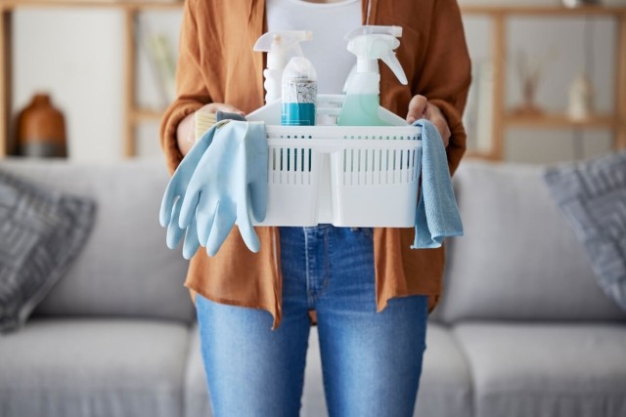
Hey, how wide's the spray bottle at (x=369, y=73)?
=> about 8cm
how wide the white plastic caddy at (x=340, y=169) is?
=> about 23cm
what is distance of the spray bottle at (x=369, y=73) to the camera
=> about 182cm
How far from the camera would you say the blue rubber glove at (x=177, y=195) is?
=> about 180cm
